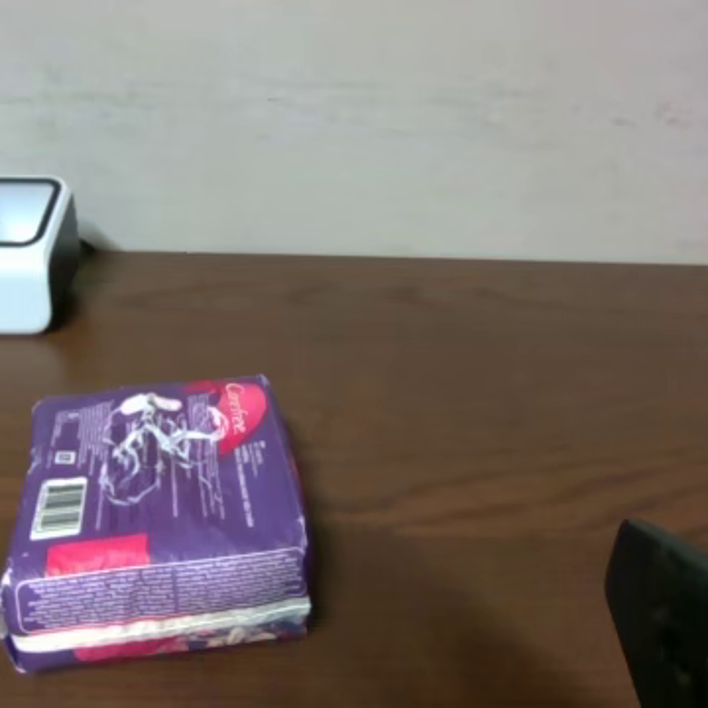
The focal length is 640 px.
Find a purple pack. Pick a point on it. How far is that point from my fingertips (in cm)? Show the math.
Where the fingertips would meet: pixel (276, 585), depth ≈ 9.5 cm
Purple pack: pixel (158, 549), depth ≈ 22.6 cm
Ahead = object depth − fingertip depth = 22.6 − 9.5 = 13.1 cm
Right of the fingertips ≈ -4.2 cm
Down from the fingertips ≈ 3.5 cm
Distance = √(ahead² + right² + down²) = √(13.1² + (-4.2)² + 3.5²) = 14.2 cm
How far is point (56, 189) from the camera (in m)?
0.492
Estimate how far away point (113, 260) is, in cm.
59.0
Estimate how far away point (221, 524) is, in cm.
23.5
